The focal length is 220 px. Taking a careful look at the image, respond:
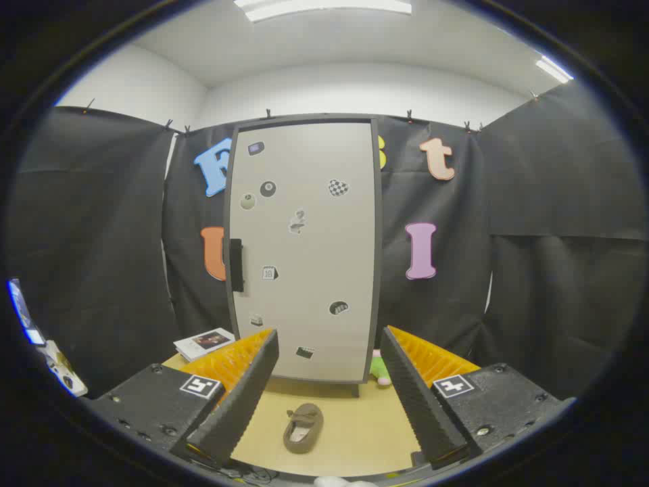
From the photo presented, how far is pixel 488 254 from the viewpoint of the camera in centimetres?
90.9

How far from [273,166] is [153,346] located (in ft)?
4.444

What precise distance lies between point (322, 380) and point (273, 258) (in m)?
0.392

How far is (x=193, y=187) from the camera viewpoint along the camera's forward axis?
113.1 centimetres

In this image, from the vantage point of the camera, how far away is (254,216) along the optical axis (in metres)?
0.487

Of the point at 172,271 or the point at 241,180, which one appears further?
the point at 172,271

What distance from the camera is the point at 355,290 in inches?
18.16

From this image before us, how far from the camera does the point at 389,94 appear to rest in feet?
3.320

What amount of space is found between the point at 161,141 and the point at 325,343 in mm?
1575

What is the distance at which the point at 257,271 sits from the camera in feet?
1.616

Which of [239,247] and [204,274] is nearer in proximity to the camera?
[239,247]

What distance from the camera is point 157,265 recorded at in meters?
1.041

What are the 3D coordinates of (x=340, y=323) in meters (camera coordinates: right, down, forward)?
(0.036, 0.206, 0.467)

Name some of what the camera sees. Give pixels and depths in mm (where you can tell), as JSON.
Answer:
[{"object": "booklet", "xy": [204, 343]}, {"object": "table", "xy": [353, 433]}, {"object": "lit screen", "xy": [25, 314]}, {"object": "brown shoe", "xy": [303, 427]}, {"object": "dark handle", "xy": [235, 264], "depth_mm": 497}, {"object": "tall pale shoe cabinet", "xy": [305, 250], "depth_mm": 468}]

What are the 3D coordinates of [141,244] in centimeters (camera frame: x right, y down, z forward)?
(-104.6, -0.8, 94.8)

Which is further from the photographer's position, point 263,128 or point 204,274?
point 204,274

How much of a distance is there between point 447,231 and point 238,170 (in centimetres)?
92.6

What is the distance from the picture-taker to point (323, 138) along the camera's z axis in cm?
44.9
